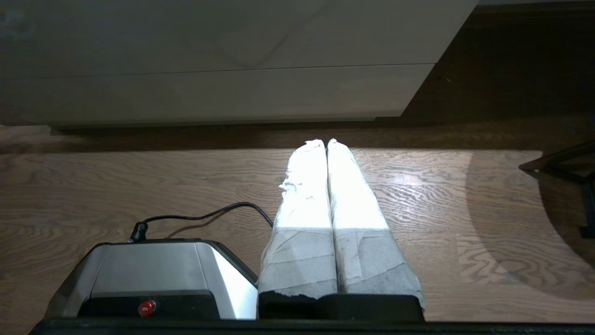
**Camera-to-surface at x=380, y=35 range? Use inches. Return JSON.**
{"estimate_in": 18.7}

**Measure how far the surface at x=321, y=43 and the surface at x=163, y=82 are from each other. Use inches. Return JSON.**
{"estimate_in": 13.7}

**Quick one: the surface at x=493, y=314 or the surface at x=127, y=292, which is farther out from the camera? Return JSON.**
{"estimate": "surface at x=493, y=314"}

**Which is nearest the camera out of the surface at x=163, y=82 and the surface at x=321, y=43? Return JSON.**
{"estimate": "surface at x=321, y=43"}

